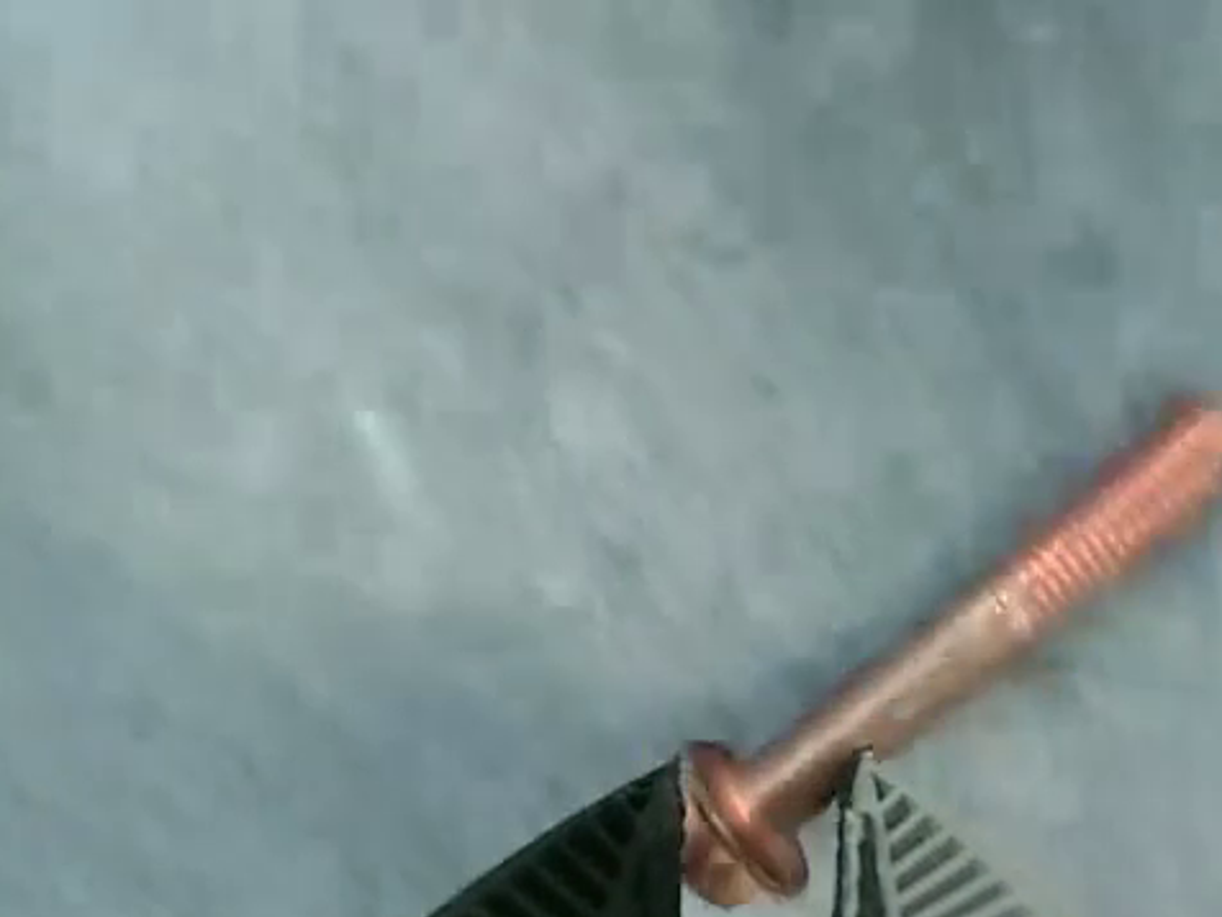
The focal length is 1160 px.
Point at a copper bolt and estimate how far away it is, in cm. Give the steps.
Location: (1151, 494)
Endpoints: (685, 873), (1197, 401)
Span in pixels = √((1197 - 685)² + (873 - 401)²) = 696 px
Actual span ≈ 7.3 cm
Depth = focal length × actual span / span in pixels = 1160 × 7.3 / 696 = 12.2 cm
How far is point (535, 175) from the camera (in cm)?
11.3
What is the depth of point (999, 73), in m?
0.108
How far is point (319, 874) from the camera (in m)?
0.146
